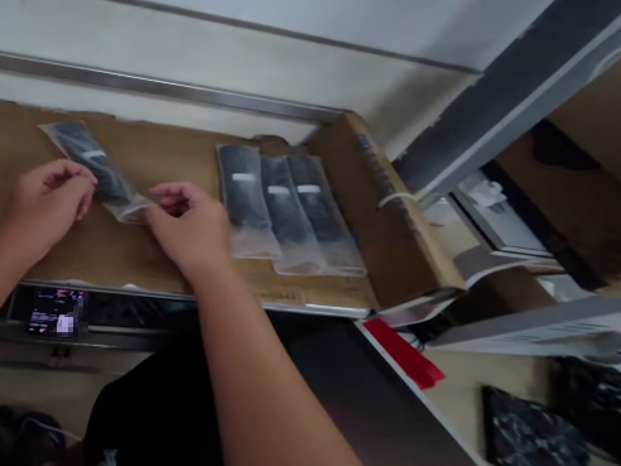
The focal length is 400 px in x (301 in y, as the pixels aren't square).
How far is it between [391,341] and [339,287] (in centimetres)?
54.0

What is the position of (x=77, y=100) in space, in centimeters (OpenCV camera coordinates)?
(-30.3, -24.0, 45.7)

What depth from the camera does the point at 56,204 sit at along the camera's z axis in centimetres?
28.3

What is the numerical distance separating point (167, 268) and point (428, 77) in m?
0.467

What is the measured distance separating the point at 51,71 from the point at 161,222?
1.073 feet

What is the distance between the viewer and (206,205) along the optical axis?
1.213ft

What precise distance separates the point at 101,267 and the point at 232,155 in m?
0.273

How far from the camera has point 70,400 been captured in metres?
0.781

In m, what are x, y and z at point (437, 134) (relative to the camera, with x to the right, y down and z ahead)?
(0.129, -0.147, 0.513)

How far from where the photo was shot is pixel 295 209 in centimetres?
50.4

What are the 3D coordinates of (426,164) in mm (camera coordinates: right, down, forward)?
(119, -106, 528)

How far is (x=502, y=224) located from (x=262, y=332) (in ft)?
1.379

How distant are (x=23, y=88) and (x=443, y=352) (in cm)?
153.6

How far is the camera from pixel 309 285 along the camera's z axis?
1.501 ft

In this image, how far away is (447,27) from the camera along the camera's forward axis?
51.5cm

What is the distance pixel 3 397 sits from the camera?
69.8 centimetres

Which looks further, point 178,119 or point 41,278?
point 178,119

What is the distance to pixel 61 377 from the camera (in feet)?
2.468

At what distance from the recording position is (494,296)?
59.55 inches

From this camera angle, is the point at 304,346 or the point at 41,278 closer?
the point at 41,278
